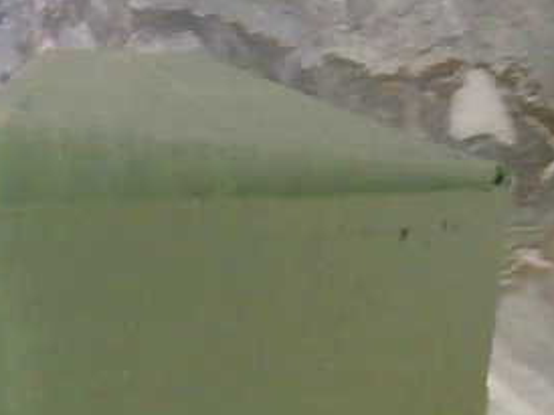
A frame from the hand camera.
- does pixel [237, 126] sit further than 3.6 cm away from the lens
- Yes.
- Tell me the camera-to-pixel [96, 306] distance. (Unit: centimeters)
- Approx. 5.2 cm.
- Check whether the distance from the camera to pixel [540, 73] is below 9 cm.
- No.
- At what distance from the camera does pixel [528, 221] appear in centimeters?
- Approx. 18.5 cm.
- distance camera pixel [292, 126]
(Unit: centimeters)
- Approx. 6.5 cm.
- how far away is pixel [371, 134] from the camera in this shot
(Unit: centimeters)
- Approx. 6.4 cm.
